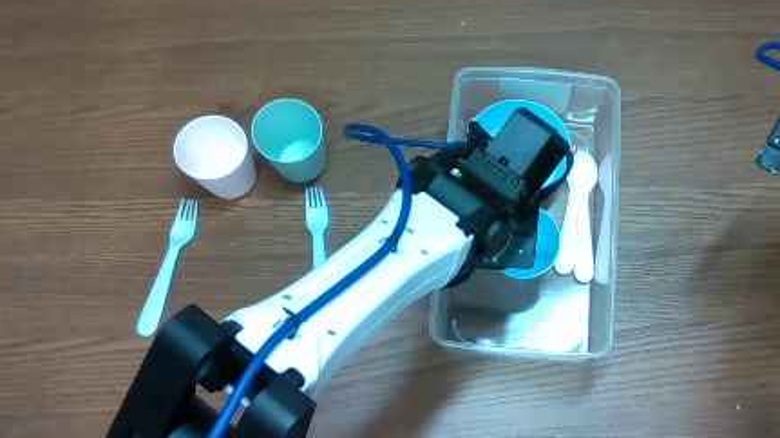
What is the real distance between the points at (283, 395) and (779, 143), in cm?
50.1
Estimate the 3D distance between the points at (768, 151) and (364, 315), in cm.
42.7
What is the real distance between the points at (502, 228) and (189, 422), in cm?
24.3
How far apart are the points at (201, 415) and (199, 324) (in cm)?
6.6
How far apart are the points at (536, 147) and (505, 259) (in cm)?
15.1
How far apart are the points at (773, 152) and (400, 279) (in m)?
0.395
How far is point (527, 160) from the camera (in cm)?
64.2
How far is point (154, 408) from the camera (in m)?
0.445
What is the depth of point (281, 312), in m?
0.468
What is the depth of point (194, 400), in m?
0.484
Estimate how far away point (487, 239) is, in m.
0.589
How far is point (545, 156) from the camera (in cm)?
66.4
